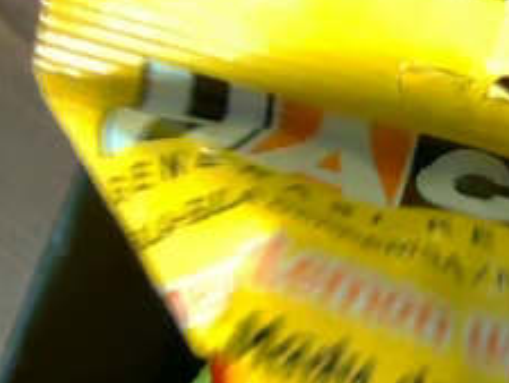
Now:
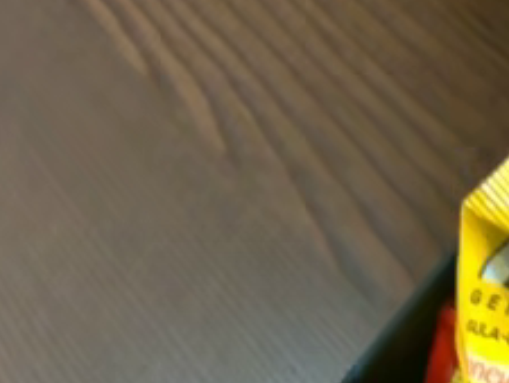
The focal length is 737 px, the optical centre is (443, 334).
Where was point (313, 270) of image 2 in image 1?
[34, 109]
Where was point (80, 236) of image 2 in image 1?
out of view
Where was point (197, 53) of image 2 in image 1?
out of view
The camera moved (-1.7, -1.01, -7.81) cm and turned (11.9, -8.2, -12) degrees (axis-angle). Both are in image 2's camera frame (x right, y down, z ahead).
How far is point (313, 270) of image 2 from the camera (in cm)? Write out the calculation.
Same point in image 1: (34, 109)
Lens distortion: small
With the camera's turn undone = (34, 109) rotated by (-11.9, 8.2, 12) degrees = (211, 216)
Shift in x = 211 − 313 = -102 px
Pixels from centre = 211 − 443 = -232 px
Depth = (focal length × move right − pixels from centre × move ahead) ÷ shift = (737 × (-1.7) − (-232) × (-7.81)) ÷ (-102) = (-1252.9 − 1811.92) ÷ (-102) = -3064.82 ÷ (-102) = 30.0 cm
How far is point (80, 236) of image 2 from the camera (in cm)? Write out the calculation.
Same point in image 1: out of view, so can't triangulate
Depth ≈ 34.2 cm
